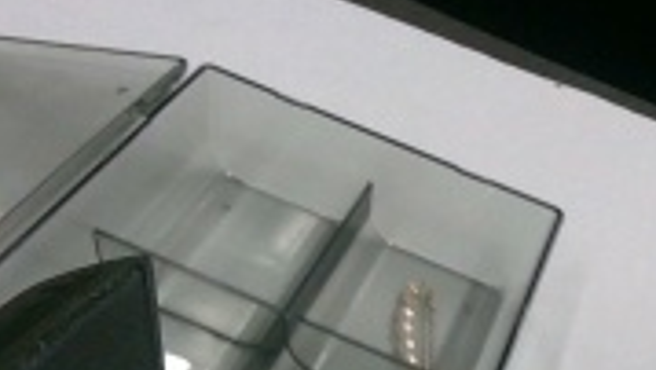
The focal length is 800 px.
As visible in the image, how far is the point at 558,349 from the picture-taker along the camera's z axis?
0.254 m

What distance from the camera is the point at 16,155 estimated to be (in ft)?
0.866

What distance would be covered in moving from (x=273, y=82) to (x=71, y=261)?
0.424ft

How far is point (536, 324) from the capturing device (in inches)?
10.33

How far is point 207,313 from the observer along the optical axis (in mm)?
241

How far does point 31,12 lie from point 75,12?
16 mm

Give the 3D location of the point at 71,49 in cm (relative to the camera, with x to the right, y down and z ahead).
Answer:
(-8.3, -4.4, 29.0)

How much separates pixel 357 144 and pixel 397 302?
2.08 inches

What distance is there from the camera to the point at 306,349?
23.1 centimetres

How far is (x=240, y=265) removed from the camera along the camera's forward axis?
0.267 m

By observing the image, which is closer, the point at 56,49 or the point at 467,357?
the point at 467,357

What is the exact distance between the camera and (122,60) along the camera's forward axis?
278 mm

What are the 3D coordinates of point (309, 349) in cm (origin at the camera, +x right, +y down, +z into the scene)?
(-0.5, 4.7, 23.0)

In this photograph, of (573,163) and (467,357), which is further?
(573,163)

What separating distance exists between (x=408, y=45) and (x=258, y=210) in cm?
12.5

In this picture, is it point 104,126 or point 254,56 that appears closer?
point 104,126

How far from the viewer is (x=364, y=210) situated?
26.6 centimetres
